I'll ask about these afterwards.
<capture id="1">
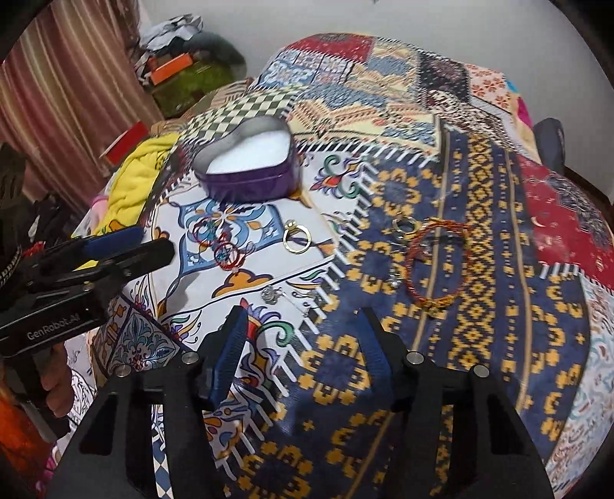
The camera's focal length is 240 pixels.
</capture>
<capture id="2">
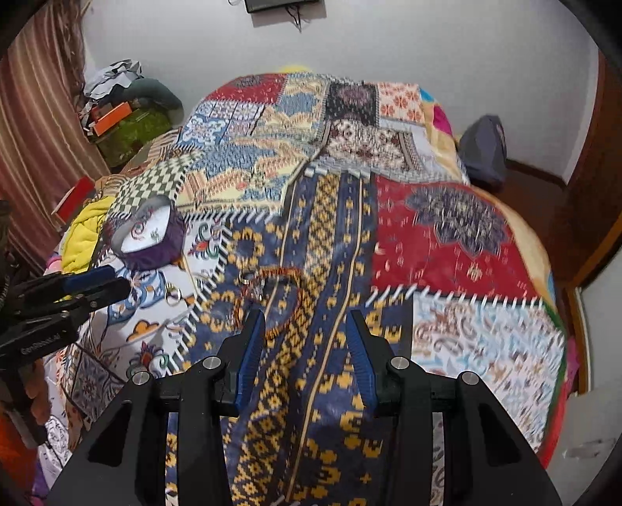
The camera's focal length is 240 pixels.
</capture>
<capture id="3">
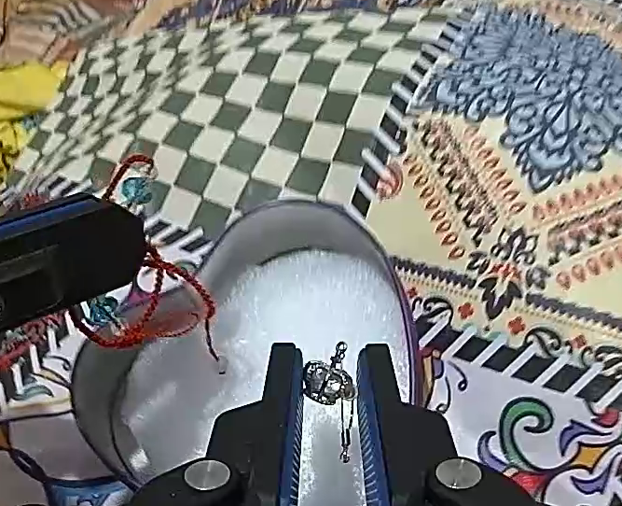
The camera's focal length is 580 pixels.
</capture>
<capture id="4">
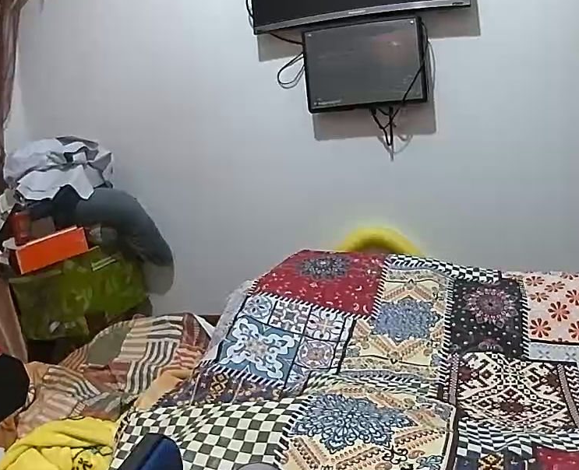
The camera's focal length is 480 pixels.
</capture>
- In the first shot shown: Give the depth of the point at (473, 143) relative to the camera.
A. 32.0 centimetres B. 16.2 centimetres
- B
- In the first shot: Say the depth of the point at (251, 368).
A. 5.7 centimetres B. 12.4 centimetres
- B
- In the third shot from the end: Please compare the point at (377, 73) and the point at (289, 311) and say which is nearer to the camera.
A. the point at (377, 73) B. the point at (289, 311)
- B
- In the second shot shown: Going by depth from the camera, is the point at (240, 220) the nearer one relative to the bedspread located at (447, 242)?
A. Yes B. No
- B
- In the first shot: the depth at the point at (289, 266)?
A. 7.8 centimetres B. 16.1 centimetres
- B
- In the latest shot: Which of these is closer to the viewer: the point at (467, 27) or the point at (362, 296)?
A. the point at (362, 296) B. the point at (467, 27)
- A
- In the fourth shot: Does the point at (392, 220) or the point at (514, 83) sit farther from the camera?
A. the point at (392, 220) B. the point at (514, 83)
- A
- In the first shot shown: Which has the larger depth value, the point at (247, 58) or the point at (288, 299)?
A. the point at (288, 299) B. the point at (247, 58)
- B
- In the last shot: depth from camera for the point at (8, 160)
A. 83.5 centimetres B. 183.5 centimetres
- B
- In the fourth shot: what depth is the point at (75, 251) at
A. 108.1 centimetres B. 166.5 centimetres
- B
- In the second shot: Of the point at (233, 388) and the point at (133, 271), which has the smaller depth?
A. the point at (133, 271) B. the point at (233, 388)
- B
